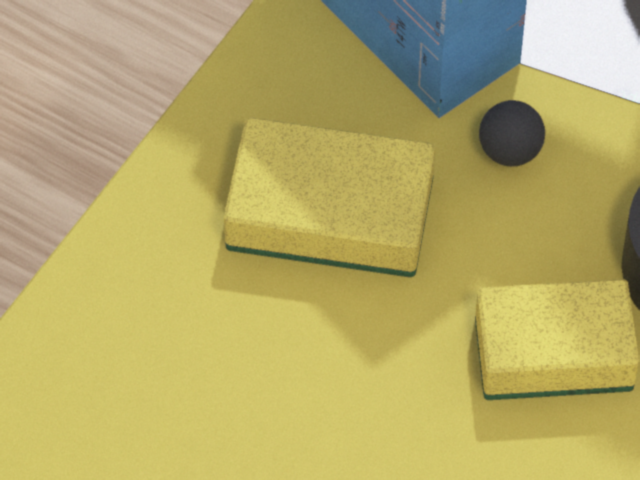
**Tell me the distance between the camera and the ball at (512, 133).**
Roughly 1.79 metres

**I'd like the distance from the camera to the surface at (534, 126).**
Roughly 1.80 metres

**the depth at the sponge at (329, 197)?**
Roughly 1.77 metres

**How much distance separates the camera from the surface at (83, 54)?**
Roughly 2.69 metres

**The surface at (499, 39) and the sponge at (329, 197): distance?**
Roughly 0.15 metres

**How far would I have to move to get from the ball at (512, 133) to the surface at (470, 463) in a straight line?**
Roughly 0.21 metres

